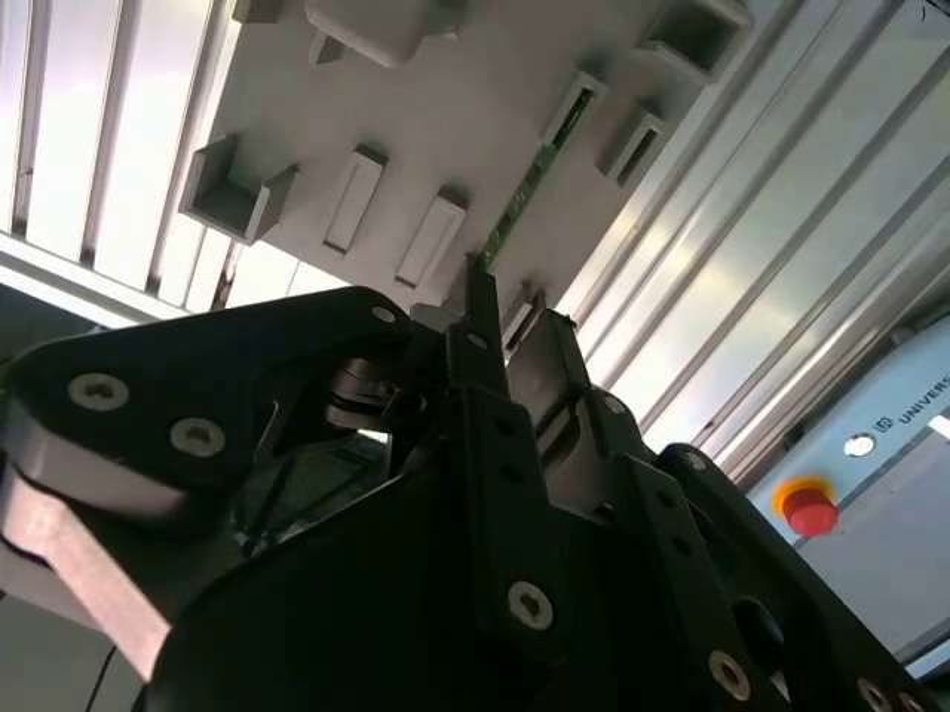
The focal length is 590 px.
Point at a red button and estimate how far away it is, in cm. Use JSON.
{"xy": [808, 509], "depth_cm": 35.0}
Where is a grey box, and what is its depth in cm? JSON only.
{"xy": [431, 126], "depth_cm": 29.3}
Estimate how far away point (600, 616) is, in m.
0.08
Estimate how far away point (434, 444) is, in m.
0.10
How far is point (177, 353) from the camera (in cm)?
8.2
